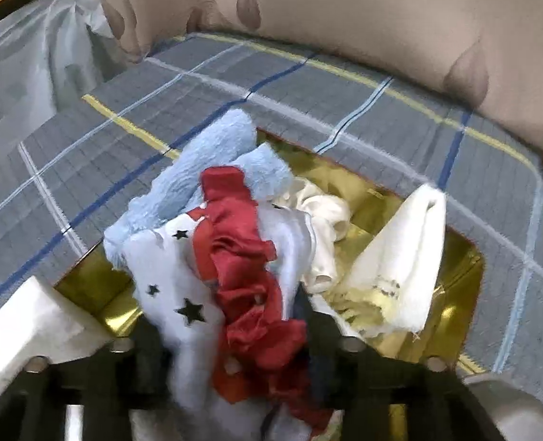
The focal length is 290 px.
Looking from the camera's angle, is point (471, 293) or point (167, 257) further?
point (471, 293)

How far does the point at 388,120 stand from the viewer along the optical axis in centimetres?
26.4

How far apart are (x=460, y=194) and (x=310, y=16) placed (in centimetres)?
25.9

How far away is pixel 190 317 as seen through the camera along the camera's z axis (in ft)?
0.275

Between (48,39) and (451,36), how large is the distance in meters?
0.794

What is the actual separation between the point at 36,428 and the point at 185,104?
302 millimetres

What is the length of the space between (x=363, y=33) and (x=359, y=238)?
241mm

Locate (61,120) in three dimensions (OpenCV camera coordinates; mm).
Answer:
(-260, -127, 285)

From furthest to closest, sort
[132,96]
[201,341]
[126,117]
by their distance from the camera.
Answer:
[132,96]
[126,117]
[201,341]

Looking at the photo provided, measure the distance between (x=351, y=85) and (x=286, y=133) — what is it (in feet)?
0.389

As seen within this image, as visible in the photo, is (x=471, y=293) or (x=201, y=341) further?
(x=471, y=293)

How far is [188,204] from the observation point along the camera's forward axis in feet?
0.445

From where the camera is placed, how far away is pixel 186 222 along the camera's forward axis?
0.333ft

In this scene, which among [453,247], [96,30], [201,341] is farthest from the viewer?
[96,30]

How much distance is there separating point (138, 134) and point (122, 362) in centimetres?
24.2

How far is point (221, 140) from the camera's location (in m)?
0.150

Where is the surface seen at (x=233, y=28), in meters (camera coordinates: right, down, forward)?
(-0.050, -0.294, 0.379)

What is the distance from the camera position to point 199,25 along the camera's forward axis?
42.6 cm

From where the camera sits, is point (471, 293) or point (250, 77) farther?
point (250, 77)

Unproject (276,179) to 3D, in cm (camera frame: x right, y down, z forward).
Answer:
(0.3, -2.2, 16.0)

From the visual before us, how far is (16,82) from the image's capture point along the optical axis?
0.452 metres

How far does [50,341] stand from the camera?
92 mm

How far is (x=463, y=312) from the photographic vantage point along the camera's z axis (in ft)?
0.401
